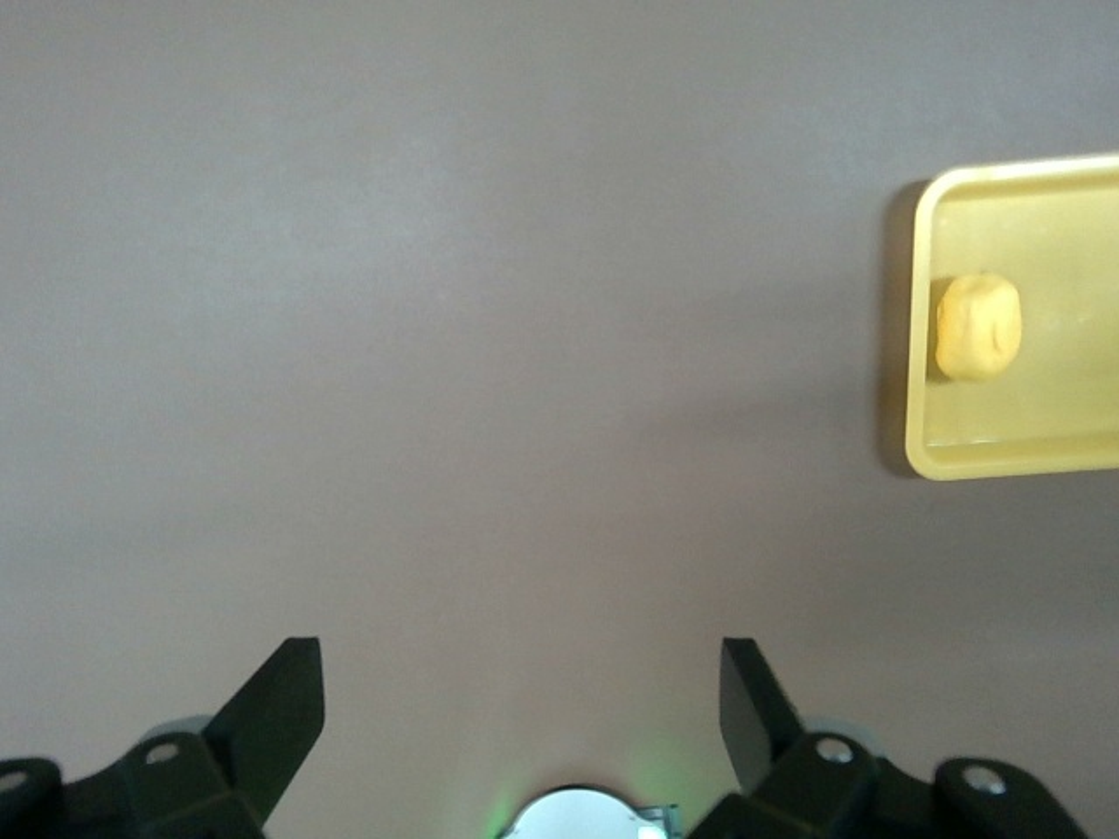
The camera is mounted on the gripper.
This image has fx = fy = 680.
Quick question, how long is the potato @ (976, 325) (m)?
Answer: around 0.089 m
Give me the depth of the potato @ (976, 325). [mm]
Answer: around 544 mm
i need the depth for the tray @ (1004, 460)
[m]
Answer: around 0.591 m
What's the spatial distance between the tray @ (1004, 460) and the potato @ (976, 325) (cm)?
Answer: around 13.2 cm
